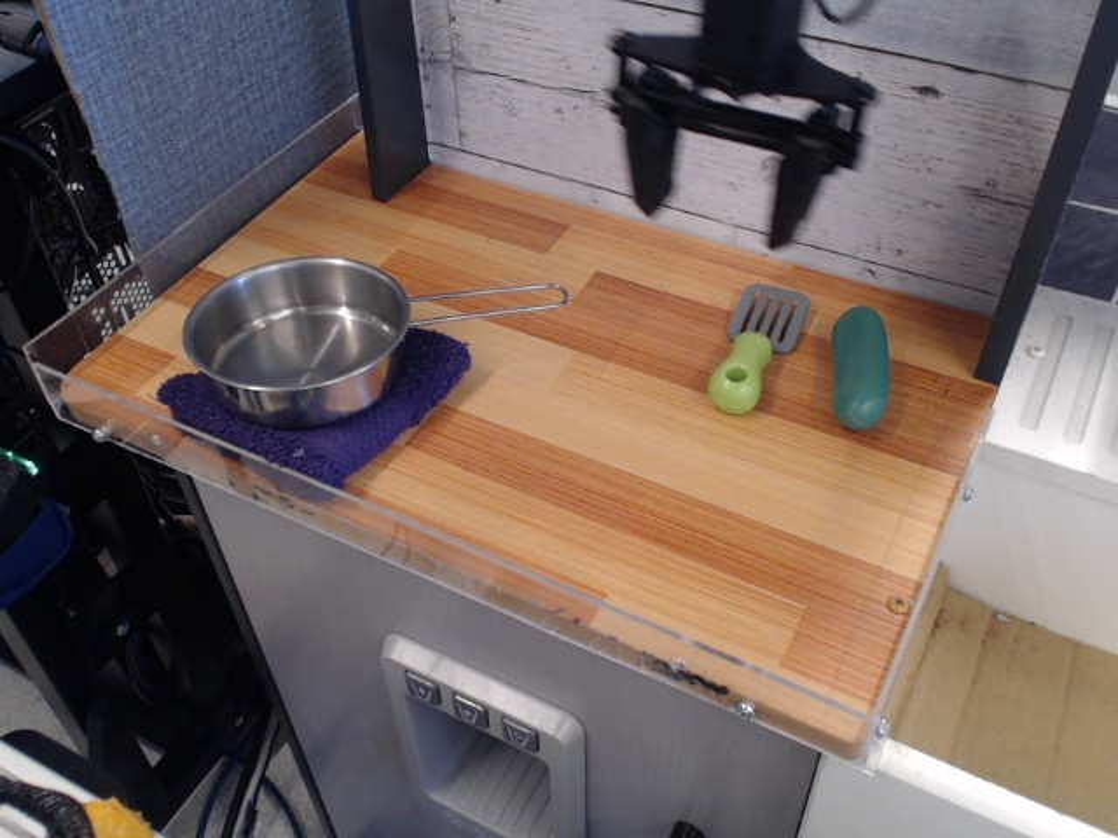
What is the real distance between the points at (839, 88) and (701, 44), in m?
0.05
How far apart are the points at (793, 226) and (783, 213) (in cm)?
0.7
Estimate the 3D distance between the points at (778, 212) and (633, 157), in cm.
6.2
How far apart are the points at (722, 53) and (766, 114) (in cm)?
3.5
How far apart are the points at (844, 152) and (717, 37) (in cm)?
6.4
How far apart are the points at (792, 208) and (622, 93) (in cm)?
8.1
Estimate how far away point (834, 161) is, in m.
0.40
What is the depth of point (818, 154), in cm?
39.3
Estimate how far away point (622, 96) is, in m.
0.42
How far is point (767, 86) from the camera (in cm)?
38.9
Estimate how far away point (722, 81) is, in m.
0.39
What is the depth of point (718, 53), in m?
0.39
